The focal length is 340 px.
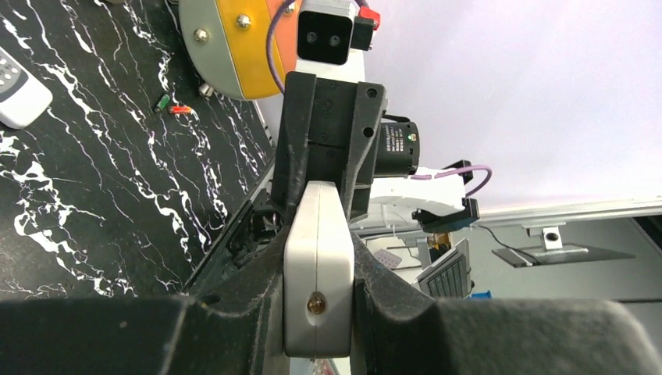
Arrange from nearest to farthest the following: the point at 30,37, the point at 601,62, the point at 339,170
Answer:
the point at 339,170, the point at 30,37, the point at 601,62

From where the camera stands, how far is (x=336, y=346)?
0.092 metres

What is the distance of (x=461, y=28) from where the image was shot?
26.27 inches

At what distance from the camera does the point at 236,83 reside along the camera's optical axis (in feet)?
1.821

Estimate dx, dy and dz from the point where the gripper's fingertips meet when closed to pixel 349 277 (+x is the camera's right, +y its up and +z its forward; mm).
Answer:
(9, -6, -59)

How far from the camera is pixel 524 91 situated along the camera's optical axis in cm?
71.7

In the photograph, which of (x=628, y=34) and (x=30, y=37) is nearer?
(x=30, y=37)

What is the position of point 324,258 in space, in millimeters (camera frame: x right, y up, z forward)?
(0, -18, 90)

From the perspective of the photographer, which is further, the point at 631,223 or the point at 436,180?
the point at 631,223

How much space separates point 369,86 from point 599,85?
698 millimetres

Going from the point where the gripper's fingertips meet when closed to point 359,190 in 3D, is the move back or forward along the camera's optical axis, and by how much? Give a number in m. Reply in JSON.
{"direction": "forward", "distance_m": 0.104}

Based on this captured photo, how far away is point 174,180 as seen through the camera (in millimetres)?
518

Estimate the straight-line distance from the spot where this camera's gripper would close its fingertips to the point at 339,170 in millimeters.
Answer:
117

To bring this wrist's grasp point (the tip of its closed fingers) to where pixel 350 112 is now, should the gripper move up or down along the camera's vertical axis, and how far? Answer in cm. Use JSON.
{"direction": "up", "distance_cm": 7.7}

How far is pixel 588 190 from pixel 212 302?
3.311ft

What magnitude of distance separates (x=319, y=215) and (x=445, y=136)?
0.763 meters

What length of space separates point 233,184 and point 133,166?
0.752 feet

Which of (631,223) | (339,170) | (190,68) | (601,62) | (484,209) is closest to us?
(339,170)

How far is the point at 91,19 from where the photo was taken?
42.0 cm

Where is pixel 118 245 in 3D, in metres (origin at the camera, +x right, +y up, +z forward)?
(-0.254, -0.068, 0.412)

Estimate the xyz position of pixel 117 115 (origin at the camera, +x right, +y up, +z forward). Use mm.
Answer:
(-271, 99, 437)

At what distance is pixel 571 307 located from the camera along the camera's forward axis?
3.4 cm

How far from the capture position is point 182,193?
20.83 inches

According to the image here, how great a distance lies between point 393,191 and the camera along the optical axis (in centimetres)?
44.8

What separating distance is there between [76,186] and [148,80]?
200 millimetres

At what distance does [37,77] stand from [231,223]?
0.364m

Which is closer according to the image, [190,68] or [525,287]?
[190,68]
